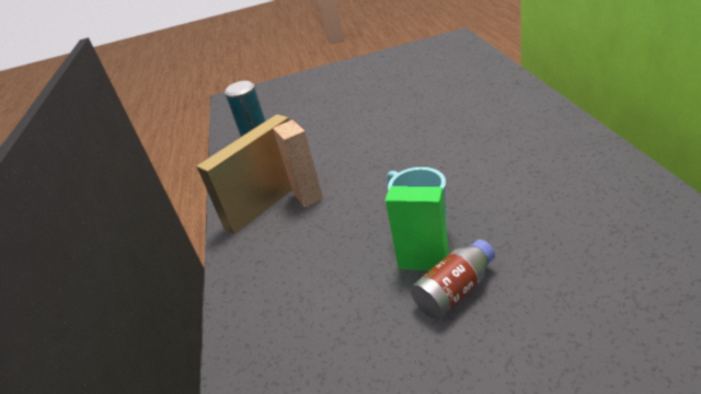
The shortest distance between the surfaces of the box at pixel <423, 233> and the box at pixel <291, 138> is 190mm.
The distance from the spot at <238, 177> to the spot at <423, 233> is 302mm.
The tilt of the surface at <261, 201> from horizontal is 90°.
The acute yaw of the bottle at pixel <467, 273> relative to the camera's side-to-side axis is 41°.
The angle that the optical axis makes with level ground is 36°.
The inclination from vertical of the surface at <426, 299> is 1°.
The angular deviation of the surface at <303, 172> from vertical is 0°.
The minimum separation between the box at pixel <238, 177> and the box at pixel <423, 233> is 251mm.
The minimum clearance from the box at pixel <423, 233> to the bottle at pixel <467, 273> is 4mm.
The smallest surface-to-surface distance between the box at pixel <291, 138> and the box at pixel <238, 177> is 11mm.
